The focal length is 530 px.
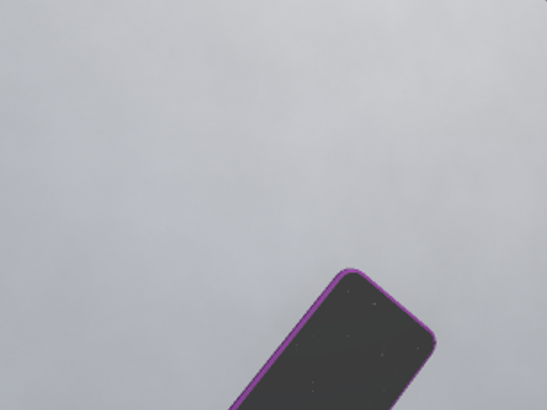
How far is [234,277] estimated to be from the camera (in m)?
0.31

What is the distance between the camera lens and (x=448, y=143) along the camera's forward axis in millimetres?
324

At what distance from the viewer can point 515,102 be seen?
330 millimetres

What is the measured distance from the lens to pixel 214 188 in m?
0.31

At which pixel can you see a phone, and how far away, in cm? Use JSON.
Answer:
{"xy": [305, 407], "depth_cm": 30.0}

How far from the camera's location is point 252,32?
31.2 cm

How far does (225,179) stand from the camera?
30.8 centimetres
